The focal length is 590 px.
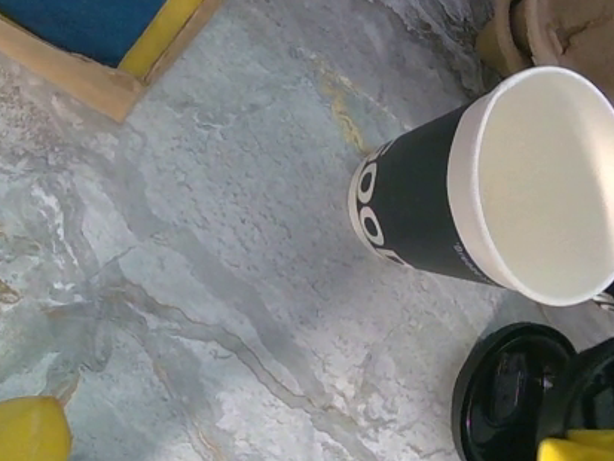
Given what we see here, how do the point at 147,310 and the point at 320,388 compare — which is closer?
the point at 147,310

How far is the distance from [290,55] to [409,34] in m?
0.074

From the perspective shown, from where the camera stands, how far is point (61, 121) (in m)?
0.240

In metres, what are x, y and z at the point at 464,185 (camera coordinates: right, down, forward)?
(0.053, -0.015, 0.194)

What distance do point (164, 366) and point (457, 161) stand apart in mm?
150

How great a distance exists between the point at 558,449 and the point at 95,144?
0.228 m

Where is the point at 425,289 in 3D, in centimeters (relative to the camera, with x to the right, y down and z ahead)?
(6.4, 3.2, 31.3)

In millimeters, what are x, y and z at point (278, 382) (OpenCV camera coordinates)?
(-13, 71, 277)

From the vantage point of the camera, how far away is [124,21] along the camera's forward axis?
20.1cm

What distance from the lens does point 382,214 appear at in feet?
0.844

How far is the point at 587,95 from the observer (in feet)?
0.707

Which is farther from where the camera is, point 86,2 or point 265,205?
point 265,205

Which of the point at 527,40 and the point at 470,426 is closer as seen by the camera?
the point at 527,40

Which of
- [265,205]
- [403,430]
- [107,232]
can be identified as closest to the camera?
[107,232]

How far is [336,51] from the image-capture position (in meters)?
0.294

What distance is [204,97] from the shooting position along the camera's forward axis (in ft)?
0.868

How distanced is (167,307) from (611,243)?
185 millimetres

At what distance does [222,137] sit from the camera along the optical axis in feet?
0.879

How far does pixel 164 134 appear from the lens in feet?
0.843

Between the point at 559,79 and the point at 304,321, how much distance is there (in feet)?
0.513

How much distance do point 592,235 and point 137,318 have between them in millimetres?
189

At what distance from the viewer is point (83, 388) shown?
0.242 metres

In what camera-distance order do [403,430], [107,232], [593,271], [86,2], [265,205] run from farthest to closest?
[403,430] > [265,205] > [107,232] > [593,271] > [86,2]
